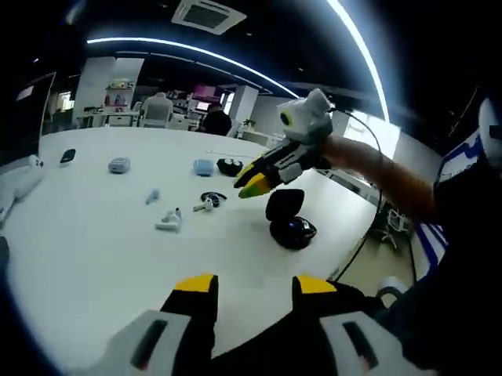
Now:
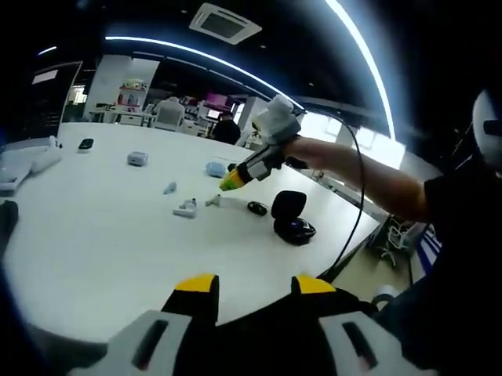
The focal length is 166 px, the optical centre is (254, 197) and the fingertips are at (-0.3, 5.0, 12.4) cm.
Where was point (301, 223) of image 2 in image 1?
[300, 224]
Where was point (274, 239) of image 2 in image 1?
[270, 242]
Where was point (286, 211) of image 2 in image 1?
[283, 212]
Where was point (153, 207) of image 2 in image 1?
[137, 219]
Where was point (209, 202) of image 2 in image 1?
[198, 207]
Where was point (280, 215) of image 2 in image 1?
[276, 217]
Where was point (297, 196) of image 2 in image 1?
[294, 194]
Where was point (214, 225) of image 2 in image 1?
[204, 233]
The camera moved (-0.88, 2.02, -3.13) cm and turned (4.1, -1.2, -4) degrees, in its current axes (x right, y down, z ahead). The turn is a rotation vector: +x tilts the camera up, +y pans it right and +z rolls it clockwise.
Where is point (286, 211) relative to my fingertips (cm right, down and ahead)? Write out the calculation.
Same point in image 1: (283, 212)
Lens distortion: small
Corrected for the turn = (283, 212) rotated by (-4.1, 1.2, 4) degrees = (285, 226)
Parallax in y = 226 - 211 = 15 px
Pixels from centre = 226 - 197 = 29 px
Depth = (focal length · move down - pixels from centre · move ahead) / parallax = (166 · 2.02 - 29 · (-3.13)) / 15 = (335.32 - (-90.77)) / 15 = 426.09 / 15 = 28.4 cm
Right of the camera ≈ 5.6 cm
Down from the camera ≈ 2.3 cm
Offset = (right, down, depth) - fingertips = (5.6, 2.3, 28.4) - (-0.3, 5.0, 12.4) = (5.9, -2.7, 16.0) cm
Between the fingers? no
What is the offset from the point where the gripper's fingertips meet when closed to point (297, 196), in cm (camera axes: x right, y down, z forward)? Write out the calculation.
Same point in image 1: (294, 194)
Lens distortion: small
Corrected for the turn = (294, 194) rotated by (-4.1, 1.2, 4) degrees = (297, 209)
Parallax in y = 209 - 196 = 13 px
Pixels from centre = 209 - 197 = 12 px
Depth = (focal length · move down - pixels from centre · move ahead) / parallax = (166 · 2.02 - 12 · (-3.13)) / 13 = (335.32 - (-37.56)) / 13 = 372.88 / 13 = 28.7 cm
Right of the camera ≈ 7.7 cm
Down from the camera ≈ -0.3 cm
Offset = (right, down, depth) - fingertips = (7.7, -0.3, 28.7) - (-0.3, 5.0, 12.4) = (8.0, -5.3, 16.3) cm
Between the fingers? no
